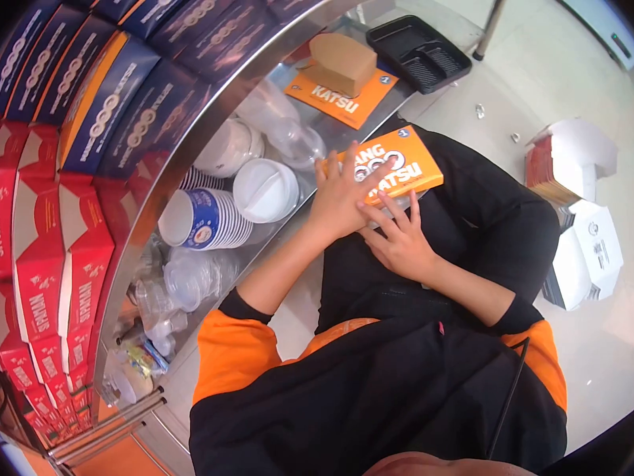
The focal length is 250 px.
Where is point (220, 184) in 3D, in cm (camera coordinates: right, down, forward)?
(-23.8, -13.3, 56.6)

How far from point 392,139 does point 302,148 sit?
0.203 metres

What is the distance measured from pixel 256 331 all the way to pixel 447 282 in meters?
0.288

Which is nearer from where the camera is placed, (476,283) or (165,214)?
(476,283)

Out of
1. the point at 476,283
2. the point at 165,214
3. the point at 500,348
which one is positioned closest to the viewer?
the point at 500,348

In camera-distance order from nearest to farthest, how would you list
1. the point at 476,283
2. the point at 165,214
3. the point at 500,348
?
the point at 500,348 → the point at 476,283 → the point at 165,214

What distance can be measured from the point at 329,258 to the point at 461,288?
273mm

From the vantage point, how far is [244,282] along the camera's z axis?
0.357m

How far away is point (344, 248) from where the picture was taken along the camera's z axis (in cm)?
48.0

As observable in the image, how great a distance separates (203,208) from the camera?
0.413 metres

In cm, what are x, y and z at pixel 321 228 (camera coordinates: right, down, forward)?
(0.6, -1.3, 35.2)

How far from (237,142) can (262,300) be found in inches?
11.76

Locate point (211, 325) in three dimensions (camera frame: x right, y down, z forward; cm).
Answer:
(-15.7, 12.7, 32.2)

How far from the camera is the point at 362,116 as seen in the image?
0.478 m

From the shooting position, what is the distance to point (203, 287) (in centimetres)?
53.4

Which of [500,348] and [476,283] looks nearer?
[500,348]

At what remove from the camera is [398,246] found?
336 millimetres

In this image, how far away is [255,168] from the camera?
0.481 m

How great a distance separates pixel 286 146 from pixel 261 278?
0.248 m

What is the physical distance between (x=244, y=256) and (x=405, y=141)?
514 millimetres

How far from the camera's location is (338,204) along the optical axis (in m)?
0.355

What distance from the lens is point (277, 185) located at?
1.556 ft
